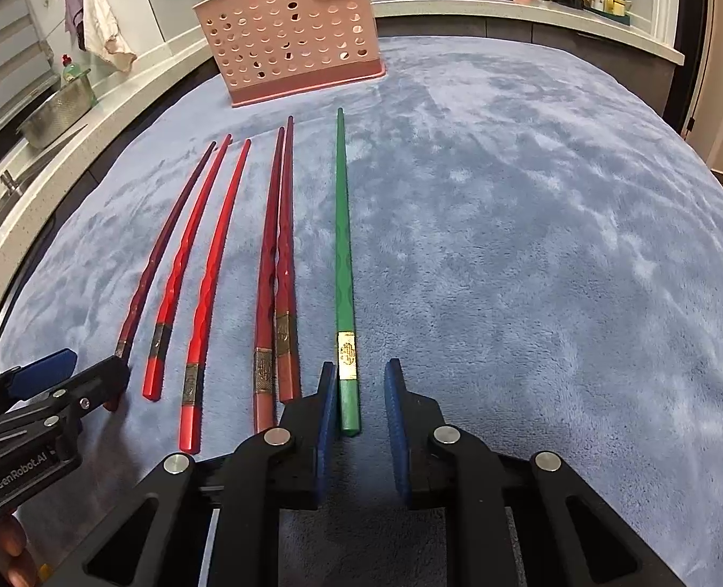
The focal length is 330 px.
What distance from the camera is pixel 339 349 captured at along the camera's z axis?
0.128 m

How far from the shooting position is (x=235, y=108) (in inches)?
12.87

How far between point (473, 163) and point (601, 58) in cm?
85.3

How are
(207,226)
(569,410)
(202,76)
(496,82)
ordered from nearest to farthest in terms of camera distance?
(569,410)
(207,226)
(496,82)
(202,76)

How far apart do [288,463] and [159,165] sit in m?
0.328

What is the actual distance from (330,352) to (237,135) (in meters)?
0.240

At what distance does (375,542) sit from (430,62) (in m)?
0.404

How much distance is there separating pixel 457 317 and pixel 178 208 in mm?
204

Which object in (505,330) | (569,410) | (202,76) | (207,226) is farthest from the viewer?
(202,76)

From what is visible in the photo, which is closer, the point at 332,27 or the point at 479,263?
the point at 479,263

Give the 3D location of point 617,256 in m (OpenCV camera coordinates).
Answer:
(0.125, -0.018, 0.126)

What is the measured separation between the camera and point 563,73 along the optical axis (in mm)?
256

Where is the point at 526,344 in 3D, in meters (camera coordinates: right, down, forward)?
(0.063, 0.020, 0.115)

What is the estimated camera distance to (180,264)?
0.173m

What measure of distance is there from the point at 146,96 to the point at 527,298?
26.64 inches

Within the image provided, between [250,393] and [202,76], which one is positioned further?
[202,76]

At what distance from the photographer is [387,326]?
5.22 inches

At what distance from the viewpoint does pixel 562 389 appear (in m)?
0.102

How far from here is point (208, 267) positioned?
0.546 feet

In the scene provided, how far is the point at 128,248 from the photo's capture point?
201mm

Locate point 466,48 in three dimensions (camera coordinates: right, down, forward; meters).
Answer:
(0.137, -0.320, 0.331)

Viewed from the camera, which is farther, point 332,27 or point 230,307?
point 332,27

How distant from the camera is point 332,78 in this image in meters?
0.300
